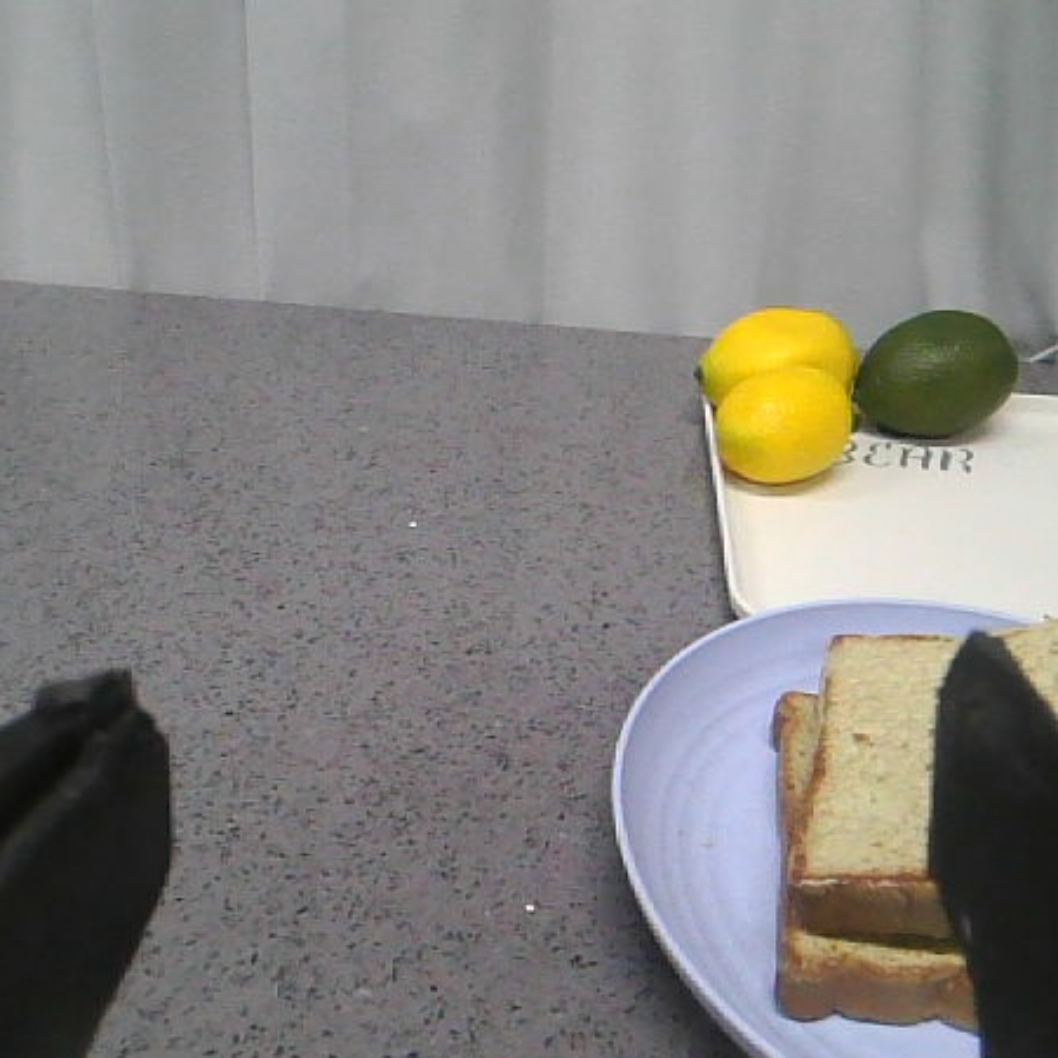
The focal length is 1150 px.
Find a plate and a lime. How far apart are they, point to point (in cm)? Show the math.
Plate: at (697, 802), depth ≈ 36.3 cm
Lime: at (936, 375), depth ≈ 59.9 cm
Difference in the image plane ≈ 22.0 cm
Depth difference = 59.9 − 36.3 = 23.6 cm
Straight-line distance = √(difference in the image plane² + depth difference²) = √(22.0² + 23.6²) = 32.3 cm
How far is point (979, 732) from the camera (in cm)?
9.6
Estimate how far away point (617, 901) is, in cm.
33.5
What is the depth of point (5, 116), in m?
0.701
